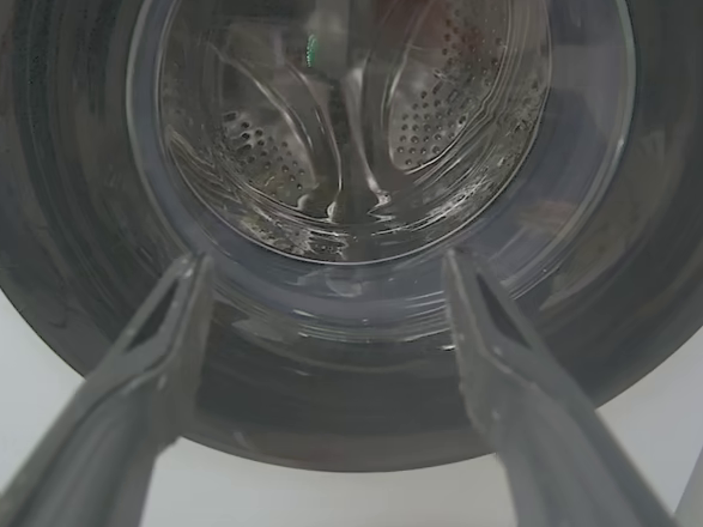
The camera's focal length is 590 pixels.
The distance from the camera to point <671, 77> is 13.0 inches.
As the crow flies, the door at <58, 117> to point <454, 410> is 12.4 inches.
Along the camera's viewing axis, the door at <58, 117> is 12.4 inches out.
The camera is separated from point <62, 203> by 13.2 inches.
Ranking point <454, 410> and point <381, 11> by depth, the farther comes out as point <454, 410>.
